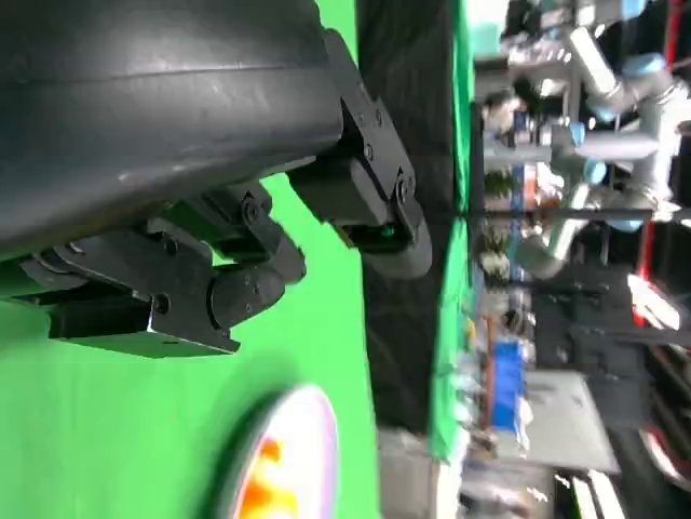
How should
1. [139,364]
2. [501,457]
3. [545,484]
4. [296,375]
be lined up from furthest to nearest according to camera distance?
[545,484]
[501,457]
[296,375]
[139,364]

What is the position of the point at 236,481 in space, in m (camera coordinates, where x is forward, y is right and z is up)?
(0.256, -0.069, -0.134)

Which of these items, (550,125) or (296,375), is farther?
(550,125)

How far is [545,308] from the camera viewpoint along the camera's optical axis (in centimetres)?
244.3

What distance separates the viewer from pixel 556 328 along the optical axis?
2378 mm

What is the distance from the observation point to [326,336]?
46.3 cm

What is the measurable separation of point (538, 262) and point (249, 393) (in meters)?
1.517

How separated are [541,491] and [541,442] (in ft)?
15.148

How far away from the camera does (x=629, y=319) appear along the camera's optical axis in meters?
2.235

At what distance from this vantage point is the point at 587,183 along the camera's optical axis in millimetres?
1422

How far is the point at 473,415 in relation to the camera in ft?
3.734

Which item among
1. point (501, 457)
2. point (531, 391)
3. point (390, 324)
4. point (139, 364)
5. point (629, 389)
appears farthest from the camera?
point (629, 389)

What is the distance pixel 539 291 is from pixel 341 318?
2258 mm

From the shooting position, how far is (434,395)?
1.082 meters

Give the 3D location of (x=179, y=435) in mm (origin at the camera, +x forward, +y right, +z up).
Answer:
(238, -97, -99)

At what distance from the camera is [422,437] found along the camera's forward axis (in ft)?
3.696

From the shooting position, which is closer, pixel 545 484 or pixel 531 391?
pixel 531 391

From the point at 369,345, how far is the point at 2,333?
993mm

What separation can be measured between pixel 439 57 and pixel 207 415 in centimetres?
86.8

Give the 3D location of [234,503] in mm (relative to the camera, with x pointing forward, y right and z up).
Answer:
(249, -69, -144)

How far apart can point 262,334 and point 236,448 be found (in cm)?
8.2

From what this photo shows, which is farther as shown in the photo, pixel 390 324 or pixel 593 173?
pixel 593 173

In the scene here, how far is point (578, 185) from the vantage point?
1445 mm
